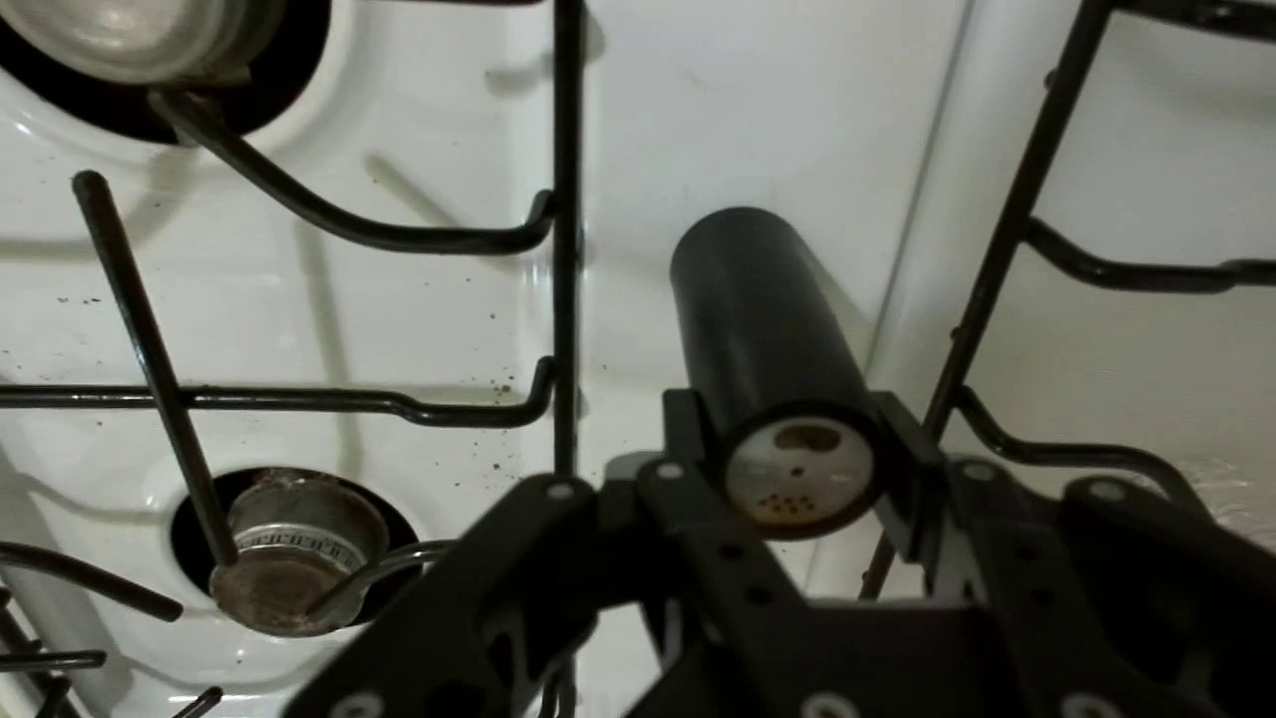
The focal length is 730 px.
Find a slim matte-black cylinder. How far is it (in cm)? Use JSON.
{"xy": [773, 370], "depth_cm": 15.3}
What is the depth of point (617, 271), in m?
0.24
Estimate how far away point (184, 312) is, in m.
0.25
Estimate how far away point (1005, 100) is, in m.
0.22
